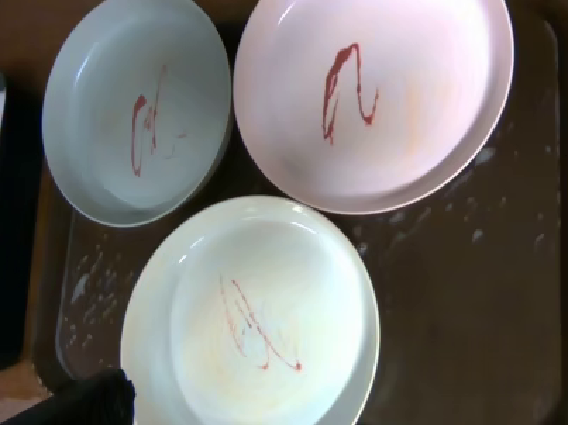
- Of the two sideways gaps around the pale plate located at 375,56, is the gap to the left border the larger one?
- Yes.
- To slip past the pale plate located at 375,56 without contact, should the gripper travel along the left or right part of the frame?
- Left.
